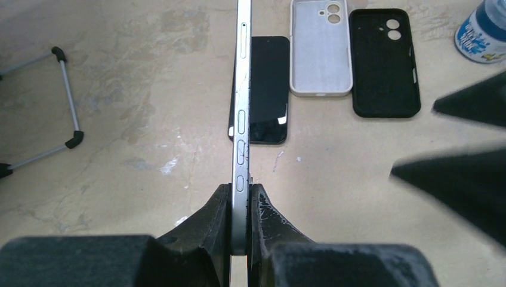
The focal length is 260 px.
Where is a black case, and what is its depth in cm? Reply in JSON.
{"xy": [385, 88], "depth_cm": 30.8}
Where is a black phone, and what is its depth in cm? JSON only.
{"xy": [269, 82], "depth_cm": 32.0}
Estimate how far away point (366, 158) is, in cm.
29.0
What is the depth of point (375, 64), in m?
0.318
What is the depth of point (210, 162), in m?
0.304
